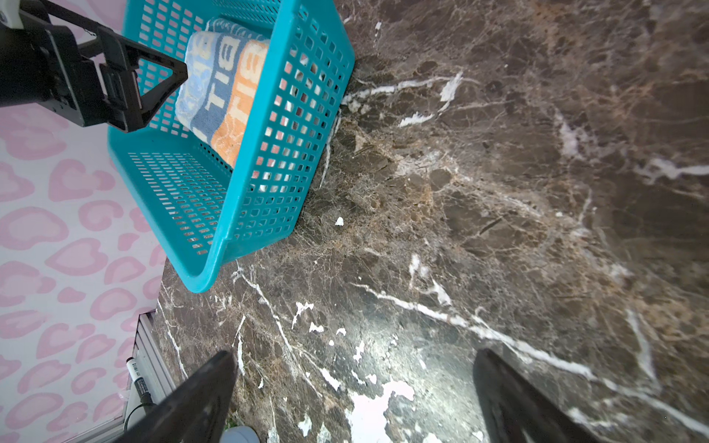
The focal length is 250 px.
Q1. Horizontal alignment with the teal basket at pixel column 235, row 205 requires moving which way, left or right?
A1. Left

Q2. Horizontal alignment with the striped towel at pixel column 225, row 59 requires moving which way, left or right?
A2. Left

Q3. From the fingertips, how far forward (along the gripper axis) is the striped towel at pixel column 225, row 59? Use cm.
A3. 29.3 cm

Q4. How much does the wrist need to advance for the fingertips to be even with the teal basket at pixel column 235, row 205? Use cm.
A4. 9.4 cm

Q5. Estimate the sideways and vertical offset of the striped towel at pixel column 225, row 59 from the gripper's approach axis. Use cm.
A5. Left: 15.2 cm and up: 11.8 cm

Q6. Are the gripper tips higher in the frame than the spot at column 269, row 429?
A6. Yes

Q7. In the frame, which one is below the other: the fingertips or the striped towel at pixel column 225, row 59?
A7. The fingertips

